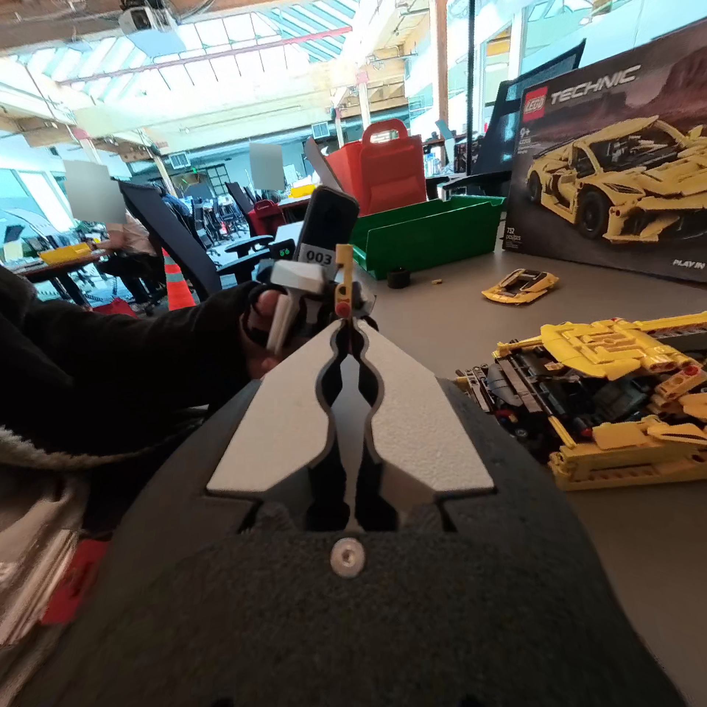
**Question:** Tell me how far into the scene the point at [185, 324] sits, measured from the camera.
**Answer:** 30.8 cm

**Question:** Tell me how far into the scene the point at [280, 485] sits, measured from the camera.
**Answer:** 6.5 cm

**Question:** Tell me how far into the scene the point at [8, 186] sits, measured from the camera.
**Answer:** 430.0 cm

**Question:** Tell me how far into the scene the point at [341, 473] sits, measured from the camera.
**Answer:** 23.1 cm

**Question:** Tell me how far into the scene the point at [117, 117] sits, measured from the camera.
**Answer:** 488.9 cm

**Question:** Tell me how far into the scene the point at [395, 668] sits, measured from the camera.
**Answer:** 3.9 cm

